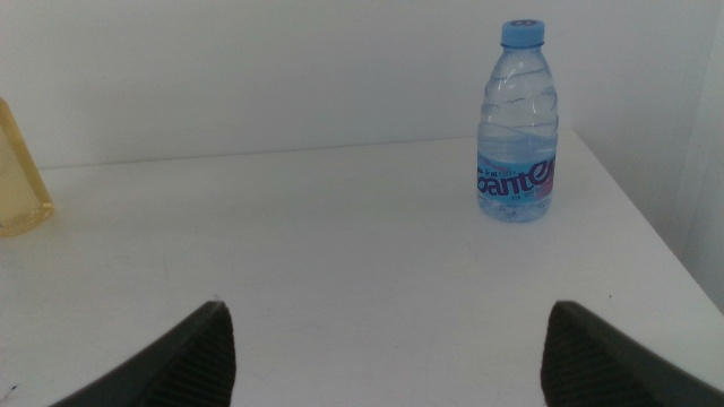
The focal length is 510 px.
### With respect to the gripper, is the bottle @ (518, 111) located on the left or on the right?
right

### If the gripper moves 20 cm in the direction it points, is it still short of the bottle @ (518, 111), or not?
yes

